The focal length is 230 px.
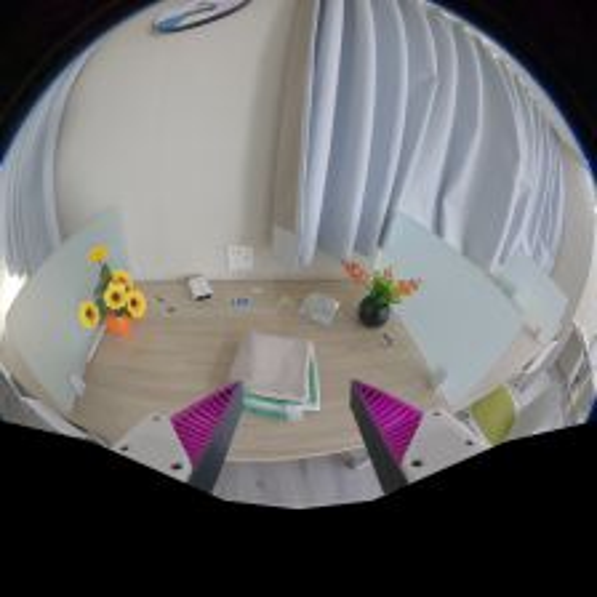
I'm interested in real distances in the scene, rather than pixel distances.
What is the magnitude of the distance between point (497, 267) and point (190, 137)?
1437 millimetres

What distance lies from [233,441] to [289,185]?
0.617 m

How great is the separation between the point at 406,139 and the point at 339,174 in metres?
0.293

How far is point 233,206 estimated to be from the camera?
0.674 metres

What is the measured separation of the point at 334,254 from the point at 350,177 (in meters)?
0.248

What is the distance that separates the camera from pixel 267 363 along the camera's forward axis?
0.541 meters

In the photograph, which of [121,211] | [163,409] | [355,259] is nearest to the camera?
[163,409]

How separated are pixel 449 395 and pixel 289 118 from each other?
0.849 metres

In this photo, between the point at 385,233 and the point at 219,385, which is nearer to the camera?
the point at 219,385

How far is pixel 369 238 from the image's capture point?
728 millimetres

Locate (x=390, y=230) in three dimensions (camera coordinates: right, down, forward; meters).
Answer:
(0.311, -0.229, 0.730)

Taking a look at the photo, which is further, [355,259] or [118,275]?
[355,259]

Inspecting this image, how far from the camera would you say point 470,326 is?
0.446 metres

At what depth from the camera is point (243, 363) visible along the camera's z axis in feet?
1.745

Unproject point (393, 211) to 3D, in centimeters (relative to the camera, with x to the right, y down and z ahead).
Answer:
(31.3, -28.6, 69.5)

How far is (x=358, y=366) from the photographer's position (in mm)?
591

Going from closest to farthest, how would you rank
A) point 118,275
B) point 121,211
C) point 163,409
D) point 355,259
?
point 163,409 < point 118,275 < point 121,211 < point 355,259

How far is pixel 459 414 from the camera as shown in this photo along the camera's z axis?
2.683ft

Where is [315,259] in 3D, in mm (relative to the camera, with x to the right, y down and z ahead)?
(62, -139, 847)

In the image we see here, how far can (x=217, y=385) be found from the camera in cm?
49.3

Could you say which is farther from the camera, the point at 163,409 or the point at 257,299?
the point at 257,299

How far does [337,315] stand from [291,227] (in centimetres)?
31.7

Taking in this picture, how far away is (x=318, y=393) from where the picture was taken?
19.60 inches
